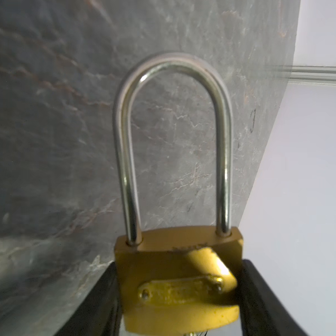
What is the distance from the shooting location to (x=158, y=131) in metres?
0.125

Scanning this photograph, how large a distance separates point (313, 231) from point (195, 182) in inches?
18.04

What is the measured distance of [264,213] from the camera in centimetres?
51.2

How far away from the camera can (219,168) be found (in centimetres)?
7.7

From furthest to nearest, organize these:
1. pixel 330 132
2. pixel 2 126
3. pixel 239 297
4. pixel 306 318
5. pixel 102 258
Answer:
pixel 330 132
pixel 306 318
pixel 102 258
pixel 239 297
pixel 2 126

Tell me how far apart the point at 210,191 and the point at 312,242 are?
0.412 meters

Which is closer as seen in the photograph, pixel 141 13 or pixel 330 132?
pixel 141 13

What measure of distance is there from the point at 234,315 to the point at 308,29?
0.632m

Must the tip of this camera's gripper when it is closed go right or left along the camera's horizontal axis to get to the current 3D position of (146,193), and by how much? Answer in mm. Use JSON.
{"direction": "left", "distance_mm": 18}

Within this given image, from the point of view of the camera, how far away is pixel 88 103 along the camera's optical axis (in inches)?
3.24

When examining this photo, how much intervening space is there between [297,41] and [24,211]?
0.679 meters

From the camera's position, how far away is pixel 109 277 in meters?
0.082

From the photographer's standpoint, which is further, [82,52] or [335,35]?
[335,35]

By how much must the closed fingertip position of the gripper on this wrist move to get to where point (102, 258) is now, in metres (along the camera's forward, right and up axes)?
(0.021, -0.042, -0.001)

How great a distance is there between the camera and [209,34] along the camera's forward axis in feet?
0.465

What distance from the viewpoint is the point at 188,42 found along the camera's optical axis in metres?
0.125

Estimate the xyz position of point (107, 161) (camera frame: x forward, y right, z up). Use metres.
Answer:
(0.099, -0.031, 0.003)

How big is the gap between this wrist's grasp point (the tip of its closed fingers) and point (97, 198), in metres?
0.053

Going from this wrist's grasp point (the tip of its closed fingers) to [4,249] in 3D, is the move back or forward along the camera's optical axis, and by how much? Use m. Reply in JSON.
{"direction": "back", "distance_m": 0.022}

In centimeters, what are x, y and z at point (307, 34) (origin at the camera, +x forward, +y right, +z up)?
(46.9, 36.5, 32.4)

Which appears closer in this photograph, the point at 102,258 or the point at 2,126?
the point at 2,126

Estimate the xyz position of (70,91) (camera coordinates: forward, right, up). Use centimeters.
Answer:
(7.6, -3.8, 2.8)

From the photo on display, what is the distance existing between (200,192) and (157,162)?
3.80 inches

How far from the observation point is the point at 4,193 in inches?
2.67

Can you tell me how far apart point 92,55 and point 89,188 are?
5.5cm

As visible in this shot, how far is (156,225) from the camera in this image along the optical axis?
0.508ft

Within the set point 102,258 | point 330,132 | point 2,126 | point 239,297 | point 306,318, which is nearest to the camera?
point 2,126
